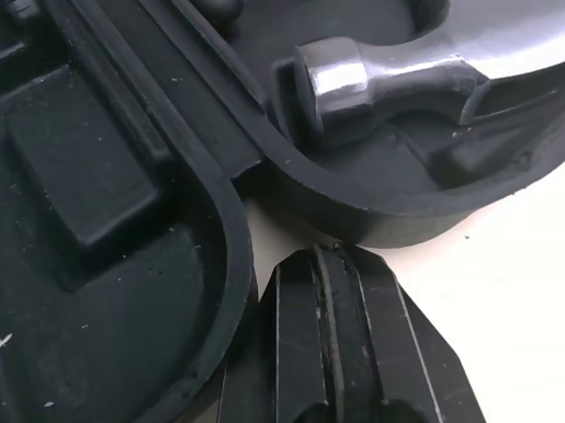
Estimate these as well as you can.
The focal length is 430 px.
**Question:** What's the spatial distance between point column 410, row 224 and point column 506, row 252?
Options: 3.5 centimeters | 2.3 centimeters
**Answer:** 3.5 centimeters

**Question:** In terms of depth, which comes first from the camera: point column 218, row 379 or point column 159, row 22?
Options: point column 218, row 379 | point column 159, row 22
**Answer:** point column 218, row 379

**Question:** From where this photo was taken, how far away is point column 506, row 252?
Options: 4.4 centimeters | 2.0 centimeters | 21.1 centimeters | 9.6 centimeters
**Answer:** 9.6 centimeters

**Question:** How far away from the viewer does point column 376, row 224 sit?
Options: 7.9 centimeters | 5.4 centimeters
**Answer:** 7.9 centimeters

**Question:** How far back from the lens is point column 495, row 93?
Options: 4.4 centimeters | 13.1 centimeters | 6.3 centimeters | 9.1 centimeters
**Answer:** 9.1 centimeters

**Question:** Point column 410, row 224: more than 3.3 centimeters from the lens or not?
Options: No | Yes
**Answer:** Yes

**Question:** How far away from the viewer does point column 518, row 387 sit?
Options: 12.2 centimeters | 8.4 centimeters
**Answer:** 8.4 centimeters

